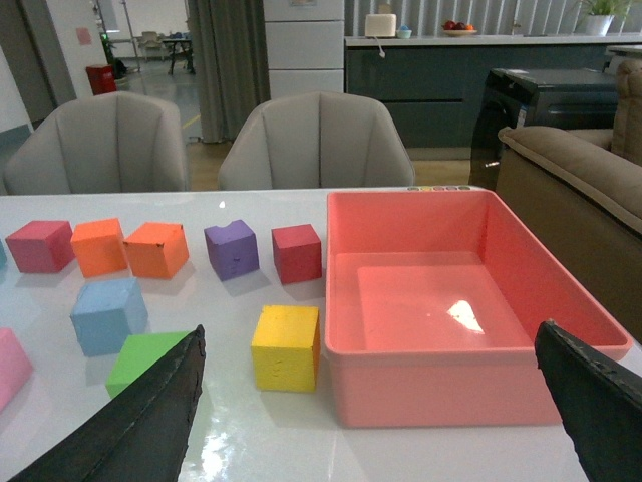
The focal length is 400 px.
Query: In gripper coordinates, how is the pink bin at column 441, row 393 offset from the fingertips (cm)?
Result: right by 9.4, down by 20.8, forward by 15.4
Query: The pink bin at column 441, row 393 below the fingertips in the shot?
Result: yes
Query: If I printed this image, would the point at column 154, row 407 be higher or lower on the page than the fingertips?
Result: lower
